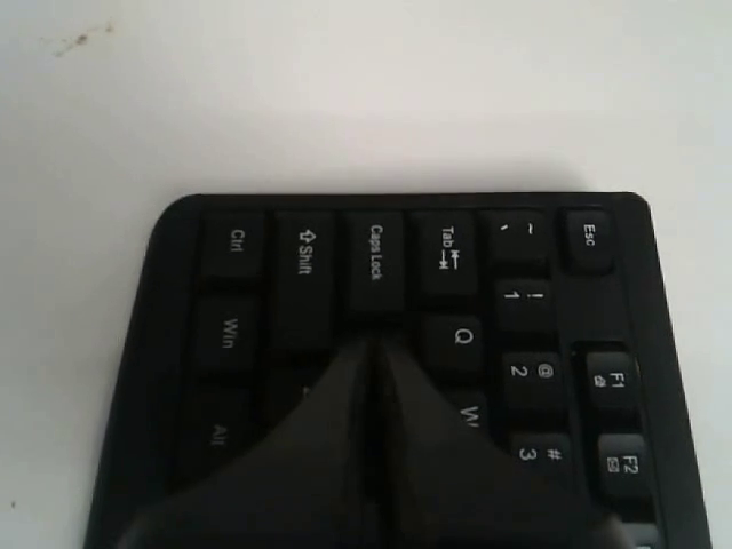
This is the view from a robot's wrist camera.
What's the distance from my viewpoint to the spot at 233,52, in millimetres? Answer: 193 millimetres or so.
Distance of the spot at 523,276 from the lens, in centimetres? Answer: It's about 14.8 centimetres away.
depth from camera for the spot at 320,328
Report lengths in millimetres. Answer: Somewhere near 142 millimetres.
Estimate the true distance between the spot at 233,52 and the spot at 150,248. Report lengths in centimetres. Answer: Roughly 7.8 centimetres in a straight line.
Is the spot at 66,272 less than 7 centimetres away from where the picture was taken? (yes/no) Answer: no
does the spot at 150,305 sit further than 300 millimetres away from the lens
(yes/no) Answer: no
